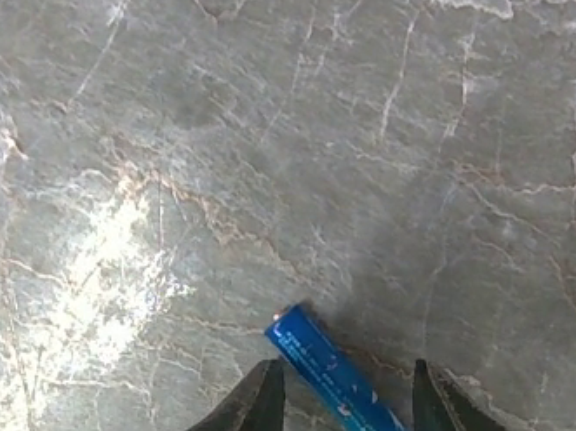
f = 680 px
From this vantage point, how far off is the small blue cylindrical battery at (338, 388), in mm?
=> The small blue cylindrical battery at (338, 388) sits 145 mm from the camera.
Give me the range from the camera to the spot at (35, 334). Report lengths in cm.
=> The estimated depth of the spot at (35, 334) from the camera is 15.7 cm.
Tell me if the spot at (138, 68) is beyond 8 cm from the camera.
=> yes
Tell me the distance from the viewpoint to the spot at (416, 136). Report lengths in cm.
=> The distance from the camera to the spot at (416, 136) is 15.4 cm.
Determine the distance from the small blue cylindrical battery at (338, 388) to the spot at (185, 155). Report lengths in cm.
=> A straight line from the small blue cylindrical battery at (338, 388) to the spot at (185, 155) would be 6.2 cm long.
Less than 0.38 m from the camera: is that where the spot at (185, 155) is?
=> yes
